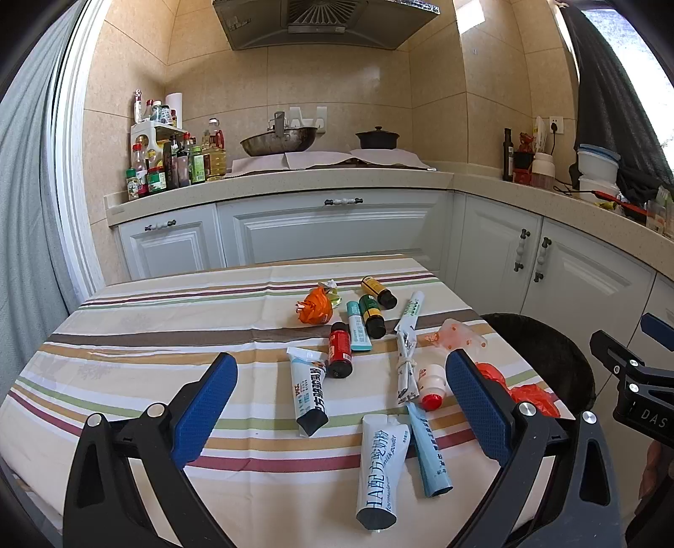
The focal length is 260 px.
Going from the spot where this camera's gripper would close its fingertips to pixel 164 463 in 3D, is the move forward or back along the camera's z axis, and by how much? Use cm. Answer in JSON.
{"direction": "back", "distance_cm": 8.8}

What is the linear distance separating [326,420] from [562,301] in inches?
24.44

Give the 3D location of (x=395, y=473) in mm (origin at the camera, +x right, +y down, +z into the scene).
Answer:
(38, 133, 141)

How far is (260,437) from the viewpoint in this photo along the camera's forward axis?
0.582 feet

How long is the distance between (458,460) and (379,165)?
2.689ft

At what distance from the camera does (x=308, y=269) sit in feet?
1.63

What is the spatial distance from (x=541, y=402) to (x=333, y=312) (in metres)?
0.28

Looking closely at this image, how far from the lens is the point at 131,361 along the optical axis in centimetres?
24.0

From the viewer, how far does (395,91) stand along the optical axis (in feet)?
3.68

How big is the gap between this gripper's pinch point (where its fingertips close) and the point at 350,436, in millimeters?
103

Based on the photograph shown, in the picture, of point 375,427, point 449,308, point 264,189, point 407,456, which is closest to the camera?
point 407,456

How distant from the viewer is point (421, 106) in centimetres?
107.5

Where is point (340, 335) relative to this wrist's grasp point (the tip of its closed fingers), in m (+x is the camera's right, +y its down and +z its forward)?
(0.000, 0.021, 0.143)

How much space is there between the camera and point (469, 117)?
78.6 cm

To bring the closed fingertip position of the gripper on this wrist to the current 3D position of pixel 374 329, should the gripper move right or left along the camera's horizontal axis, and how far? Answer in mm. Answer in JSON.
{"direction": "right", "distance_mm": 39}

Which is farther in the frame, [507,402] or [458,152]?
[458,152]

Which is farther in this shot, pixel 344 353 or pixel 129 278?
pixel 129 278

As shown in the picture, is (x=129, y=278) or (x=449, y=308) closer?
(x=449, y=308)

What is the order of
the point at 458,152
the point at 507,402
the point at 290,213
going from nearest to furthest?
the point at 507,402
the point at 290,213
the point at 458,152

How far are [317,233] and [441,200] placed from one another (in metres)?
0.46

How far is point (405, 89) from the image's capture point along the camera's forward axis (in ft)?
3.69

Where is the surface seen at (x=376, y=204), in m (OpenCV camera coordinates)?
(0.116, -0.255, 0.809)

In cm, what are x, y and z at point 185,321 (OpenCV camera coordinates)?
(-23.0, 5.7, 33.1)

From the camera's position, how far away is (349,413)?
0.20 m

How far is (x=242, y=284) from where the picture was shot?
442mm

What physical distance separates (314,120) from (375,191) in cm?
61.3

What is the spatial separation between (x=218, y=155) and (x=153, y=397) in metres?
1.01
